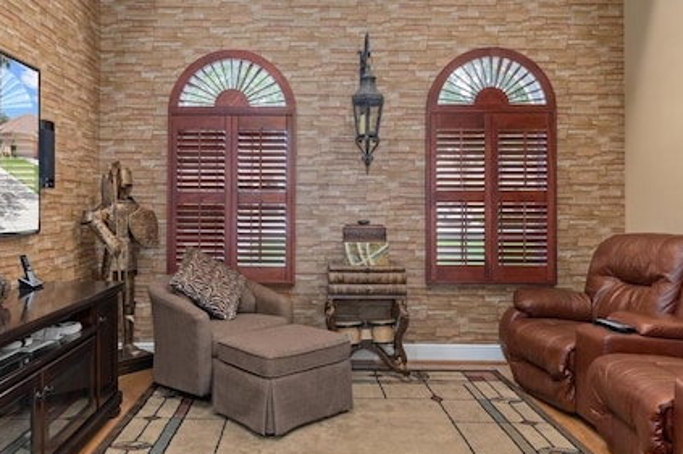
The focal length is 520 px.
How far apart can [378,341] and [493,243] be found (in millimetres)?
1243

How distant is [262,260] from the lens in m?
4.18

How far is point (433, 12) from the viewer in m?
4.24

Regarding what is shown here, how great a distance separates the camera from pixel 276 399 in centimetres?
283

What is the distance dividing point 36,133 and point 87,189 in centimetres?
98

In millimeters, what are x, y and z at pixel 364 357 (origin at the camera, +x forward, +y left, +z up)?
(4272, -169, -1054)

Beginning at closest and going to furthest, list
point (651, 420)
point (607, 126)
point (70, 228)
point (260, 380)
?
1. point (651, 420)
2. point (260, 380)
3. point (70, 228)
4. point (607, 126)

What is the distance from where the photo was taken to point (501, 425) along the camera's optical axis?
3117 mm

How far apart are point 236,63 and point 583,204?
3.08 meters

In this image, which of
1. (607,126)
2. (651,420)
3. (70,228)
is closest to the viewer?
(651,420)

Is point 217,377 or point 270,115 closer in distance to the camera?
point 217,377

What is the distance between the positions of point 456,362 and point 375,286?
1.06 m

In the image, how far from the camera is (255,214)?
4.17 m

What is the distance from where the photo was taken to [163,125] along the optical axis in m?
4.16

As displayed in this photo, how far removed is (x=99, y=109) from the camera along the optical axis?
4110 mm

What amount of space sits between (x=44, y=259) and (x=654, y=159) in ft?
14.3

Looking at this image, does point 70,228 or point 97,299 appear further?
point 70,228

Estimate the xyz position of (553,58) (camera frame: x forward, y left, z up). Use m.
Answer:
(4.32, -1.72, 1.39)

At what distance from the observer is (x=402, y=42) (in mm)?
4244

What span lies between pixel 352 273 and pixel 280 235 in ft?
2.47

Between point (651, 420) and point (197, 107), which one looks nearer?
point (651, 420)

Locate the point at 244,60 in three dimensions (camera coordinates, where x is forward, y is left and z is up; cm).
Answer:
(417, 81, 138)

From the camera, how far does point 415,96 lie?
14.0 ft
